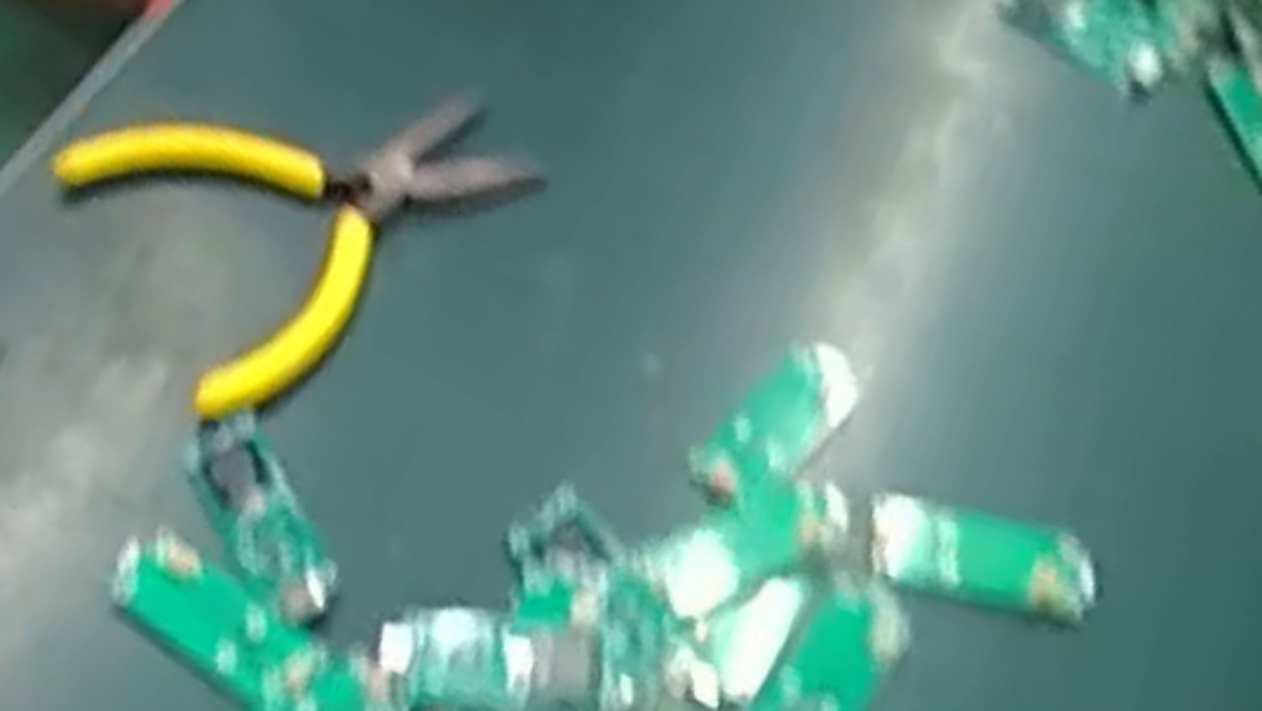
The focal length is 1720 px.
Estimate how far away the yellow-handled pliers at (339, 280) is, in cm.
45.9
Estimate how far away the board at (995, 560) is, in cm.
40.9
